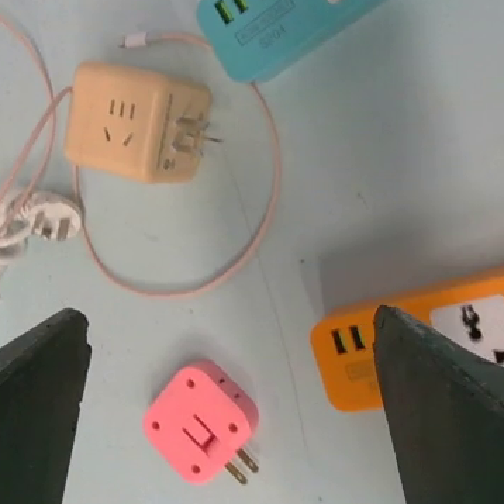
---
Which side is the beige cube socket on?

left

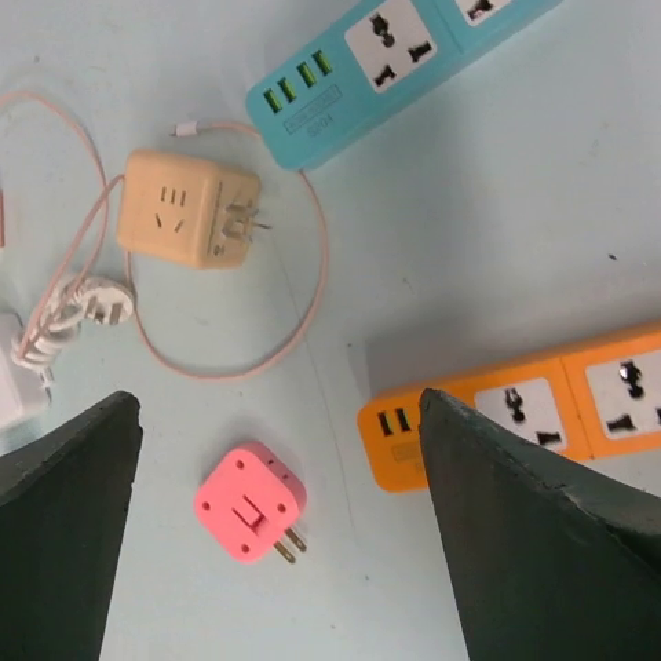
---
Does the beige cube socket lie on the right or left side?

left

